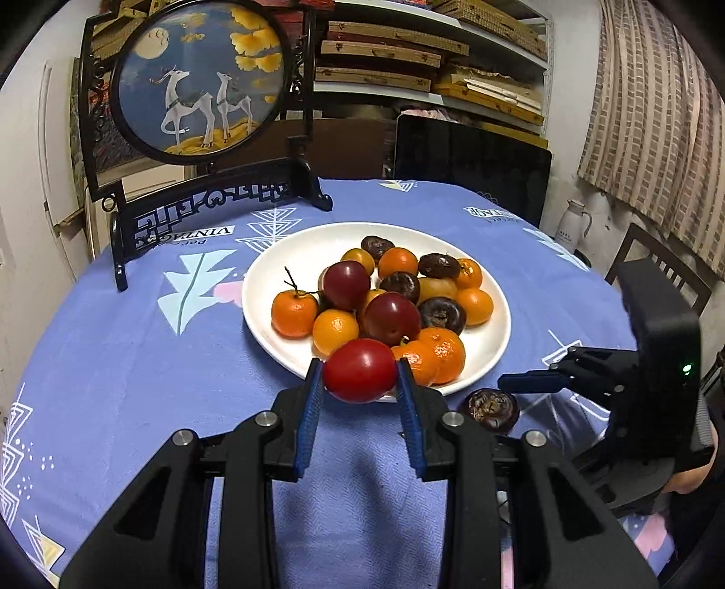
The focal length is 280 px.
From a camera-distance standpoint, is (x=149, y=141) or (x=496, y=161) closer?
(x=149, y=141)

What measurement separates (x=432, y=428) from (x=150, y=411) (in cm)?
21.2

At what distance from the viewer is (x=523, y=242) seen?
44.0cm

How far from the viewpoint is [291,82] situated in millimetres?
371

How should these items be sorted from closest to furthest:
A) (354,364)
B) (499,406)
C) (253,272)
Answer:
(354,364) → (499,406) → (253,272)

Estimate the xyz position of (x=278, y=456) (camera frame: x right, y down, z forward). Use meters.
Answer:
(-0.022, 0.044, 0.066)

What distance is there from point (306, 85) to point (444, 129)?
890mm

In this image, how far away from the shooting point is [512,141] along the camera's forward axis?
3.690 feet

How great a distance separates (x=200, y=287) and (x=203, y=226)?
0.19m

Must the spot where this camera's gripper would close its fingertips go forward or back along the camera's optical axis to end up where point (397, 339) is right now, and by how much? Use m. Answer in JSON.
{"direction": "forward", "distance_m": 0.055}

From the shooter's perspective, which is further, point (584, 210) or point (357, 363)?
point (584, 210)

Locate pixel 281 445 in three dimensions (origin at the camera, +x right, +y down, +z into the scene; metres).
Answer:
(-0.022, 0.042, 0.070)

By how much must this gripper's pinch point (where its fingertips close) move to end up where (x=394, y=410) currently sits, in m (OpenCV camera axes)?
(0.027, 0.048, 0.062)

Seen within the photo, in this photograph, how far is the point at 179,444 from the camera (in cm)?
6.1

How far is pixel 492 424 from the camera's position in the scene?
6.43 inches

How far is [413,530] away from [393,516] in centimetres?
1.5

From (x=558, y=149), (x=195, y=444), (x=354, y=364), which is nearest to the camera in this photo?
(x=195, y=444)

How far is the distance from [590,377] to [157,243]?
1.815ft

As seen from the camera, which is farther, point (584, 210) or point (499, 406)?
point (584, 210)

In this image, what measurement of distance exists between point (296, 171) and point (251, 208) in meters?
0.11

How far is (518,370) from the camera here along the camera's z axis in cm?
22.4

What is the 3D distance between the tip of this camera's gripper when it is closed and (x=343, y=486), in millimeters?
83

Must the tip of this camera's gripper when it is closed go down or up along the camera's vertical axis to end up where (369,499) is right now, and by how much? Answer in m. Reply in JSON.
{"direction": "down", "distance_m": 0.089}

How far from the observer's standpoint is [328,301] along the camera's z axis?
0.22 meters

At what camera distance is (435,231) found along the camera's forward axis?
45.0 cm

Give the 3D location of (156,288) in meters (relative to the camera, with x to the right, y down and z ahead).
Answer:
(-0.252, -0.012, 0.280)

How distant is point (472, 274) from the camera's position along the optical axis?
0.905 ft
